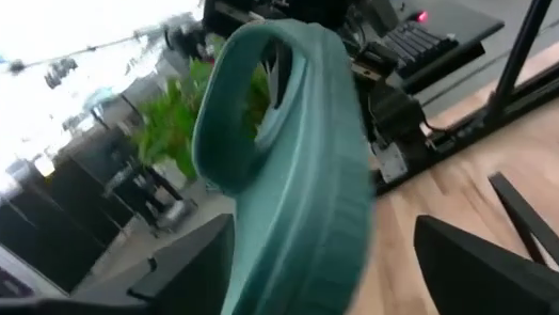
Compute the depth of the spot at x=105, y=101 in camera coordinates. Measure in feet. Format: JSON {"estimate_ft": 14.6}
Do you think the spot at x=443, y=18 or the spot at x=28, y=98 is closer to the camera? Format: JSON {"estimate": "spot at x=443, y=18"}
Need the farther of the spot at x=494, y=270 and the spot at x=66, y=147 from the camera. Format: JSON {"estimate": "spot at x=66, y=147"}
